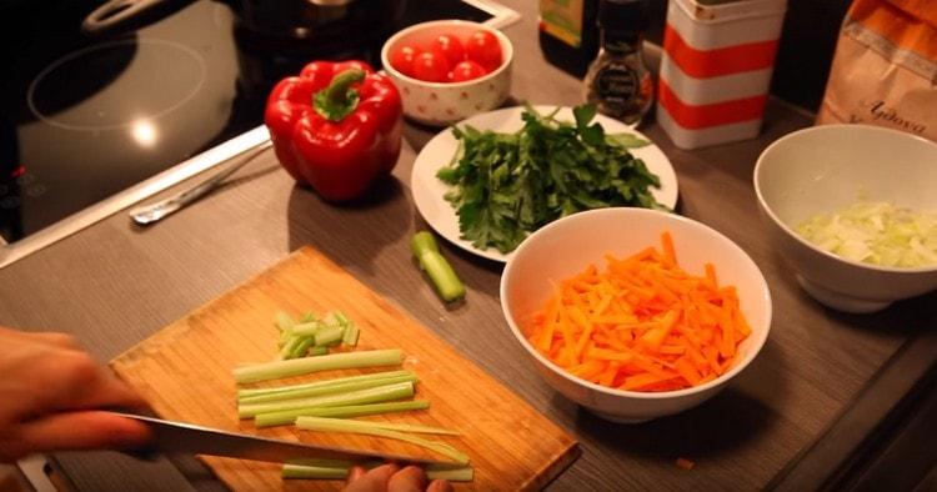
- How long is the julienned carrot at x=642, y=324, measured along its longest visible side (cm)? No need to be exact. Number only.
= 13
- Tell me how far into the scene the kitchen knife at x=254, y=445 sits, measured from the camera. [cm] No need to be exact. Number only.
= 77
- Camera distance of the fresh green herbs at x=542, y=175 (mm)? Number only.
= 943
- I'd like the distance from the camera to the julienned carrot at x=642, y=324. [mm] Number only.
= 836
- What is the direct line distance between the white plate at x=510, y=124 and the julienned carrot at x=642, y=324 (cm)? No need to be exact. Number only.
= 27
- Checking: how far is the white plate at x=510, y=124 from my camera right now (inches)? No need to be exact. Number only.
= 42
